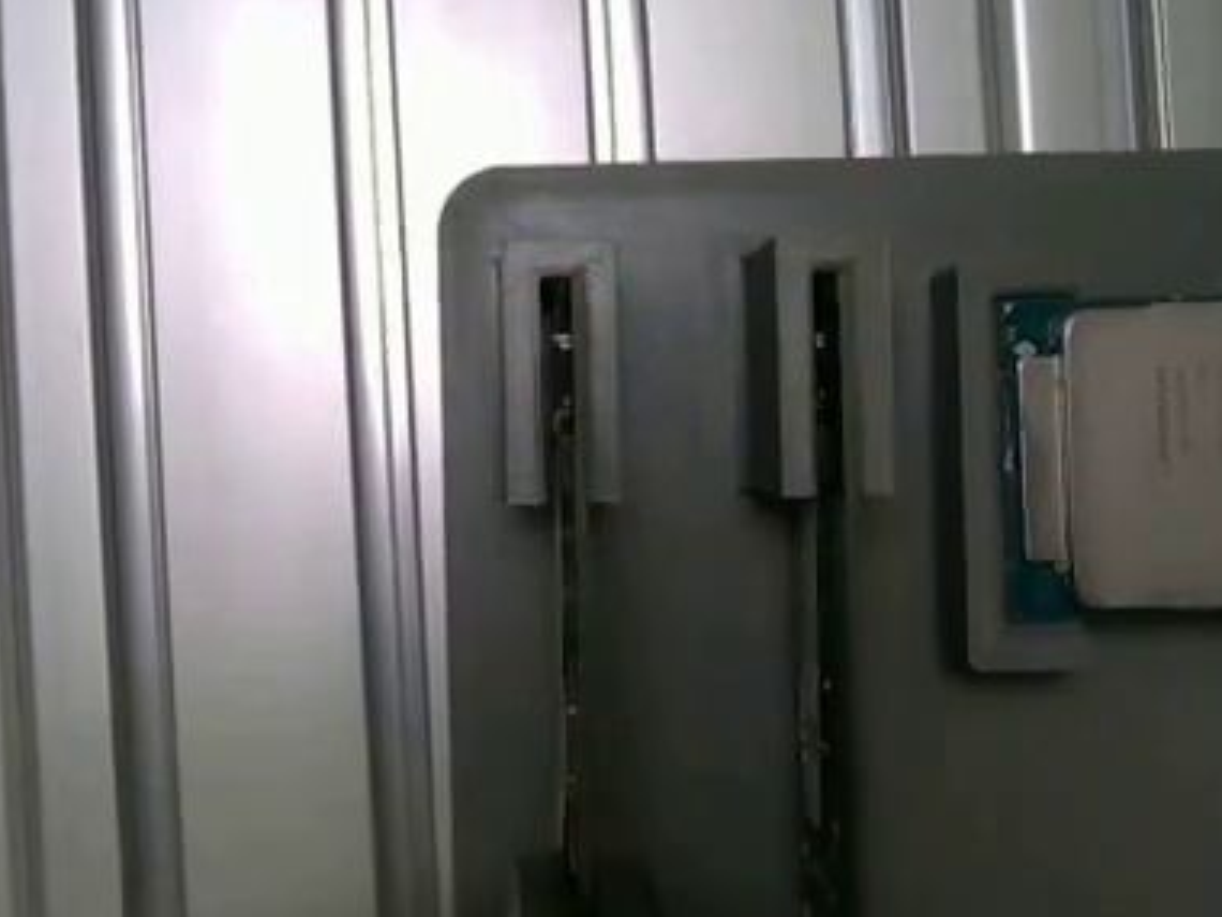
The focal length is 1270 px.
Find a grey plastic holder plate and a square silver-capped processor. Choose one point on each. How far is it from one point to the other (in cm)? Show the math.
Grey plastic holder plate: at (1213, 863), depth ≈ 18.6 cm
Square silver-capped processor: at (1201, 452), depth ≈ 17.4 cm
Gap across the image ≈ 6.2 cm
Depth gap = 18.6 − 17.4 = 1.2 cm
Total distance = √(gap across the image² + depth gap²) = √(6.2² + 1.2²) = 6.3 cm
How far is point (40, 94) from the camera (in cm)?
19.8
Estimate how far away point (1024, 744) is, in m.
0.187
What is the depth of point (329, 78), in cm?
19.8
